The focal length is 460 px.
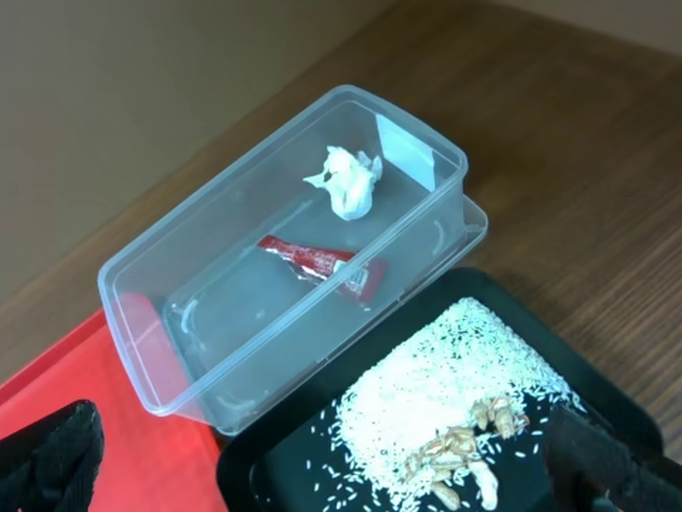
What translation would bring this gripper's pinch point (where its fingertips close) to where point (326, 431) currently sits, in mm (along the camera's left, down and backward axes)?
(9, 111, -288)

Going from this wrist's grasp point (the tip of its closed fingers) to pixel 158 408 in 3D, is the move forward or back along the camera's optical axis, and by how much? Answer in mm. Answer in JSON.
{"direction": "forward", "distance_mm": 231}

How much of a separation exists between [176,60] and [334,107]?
0.240 meters

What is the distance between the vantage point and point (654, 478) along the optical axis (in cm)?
6.7

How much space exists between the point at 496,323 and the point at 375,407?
0.123 metres

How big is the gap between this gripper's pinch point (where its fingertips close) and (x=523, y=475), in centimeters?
29.2

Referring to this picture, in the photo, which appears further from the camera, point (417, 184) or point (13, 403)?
point (13, 403)

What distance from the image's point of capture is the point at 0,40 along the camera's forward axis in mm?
455

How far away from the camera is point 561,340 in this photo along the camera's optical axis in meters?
0.339

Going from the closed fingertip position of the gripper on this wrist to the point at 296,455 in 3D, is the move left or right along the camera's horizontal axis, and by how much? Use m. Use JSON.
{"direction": "left", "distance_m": 0.033}

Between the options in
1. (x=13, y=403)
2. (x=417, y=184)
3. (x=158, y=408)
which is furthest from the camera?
(x=13, y=403)

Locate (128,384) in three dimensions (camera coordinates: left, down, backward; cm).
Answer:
(22.2, 13.4, -47.1)

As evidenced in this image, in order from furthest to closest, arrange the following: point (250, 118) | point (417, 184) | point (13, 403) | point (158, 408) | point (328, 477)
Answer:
point (250, 118)
point (13, 403)
point (417, 184)
point (328, 477)
point (158, 408)

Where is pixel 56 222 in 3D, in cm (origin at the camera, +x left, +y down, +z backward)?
(38.3, -4.5, -60.0)

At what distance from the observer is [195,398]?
33.2 cm

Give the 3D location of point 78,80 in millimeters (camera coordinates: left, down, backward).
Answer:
(304, -203, -517)

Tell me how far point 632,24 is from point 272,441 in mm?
579

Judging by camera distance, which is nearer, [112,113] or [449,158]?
[449,158]

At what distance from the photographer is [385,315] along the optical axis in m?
0.424

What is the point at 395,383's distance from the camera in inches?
15.29

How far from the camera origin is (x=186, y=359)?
460 mm

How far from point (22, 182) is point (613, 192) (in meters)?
0.651

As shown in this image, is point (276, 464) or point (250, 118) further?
point (250, 118)

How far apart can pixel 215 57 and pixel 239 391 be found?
1.436 ft

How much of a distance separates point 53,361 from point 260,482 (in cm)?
30.9

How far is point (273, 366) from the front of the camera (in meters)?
0.376

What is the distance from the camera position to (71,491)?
0.269ft
